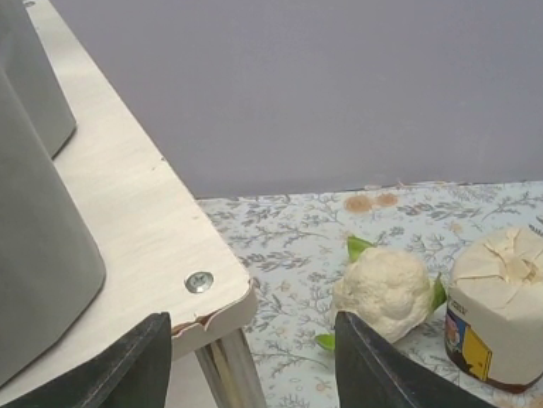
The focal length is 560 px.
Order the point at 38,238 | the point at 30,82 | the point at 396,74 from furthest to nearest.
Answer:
the point at 396,74, the point at 30,82, the point at 38,238

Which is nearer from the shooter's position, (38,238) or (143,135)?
(38,238)

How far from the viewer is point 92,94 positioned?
38.0cm

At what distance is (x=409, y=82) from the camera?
72.5 centimetres

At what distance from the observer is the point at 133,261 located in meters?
0.244

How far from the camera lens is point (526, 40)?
678mm

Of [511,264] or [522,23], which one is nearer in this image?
[511,264]

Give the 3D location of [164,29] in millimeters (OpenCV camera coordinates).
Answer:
(-134, -216, 709)

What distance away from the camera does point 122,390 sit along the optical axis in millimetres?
93

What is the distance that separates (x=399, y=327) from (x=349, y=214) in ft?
0.808

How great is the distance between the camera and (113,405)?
8.8 cm

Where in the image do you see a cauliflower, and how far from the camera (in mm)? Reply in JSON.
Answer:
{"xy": [383, 289], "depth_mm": 557}

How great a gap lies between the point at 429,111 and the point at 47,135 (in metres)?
0.549

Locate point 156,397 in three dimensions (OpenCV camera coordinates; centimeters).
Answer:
(-2.7, 4.4, 12.4)

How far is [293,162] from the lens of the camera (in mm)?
811

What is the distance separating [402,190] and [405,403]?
73.2 centimetres

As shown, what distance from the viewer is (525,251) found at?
1.716ft

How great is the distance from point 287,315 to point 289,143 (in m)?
0.258
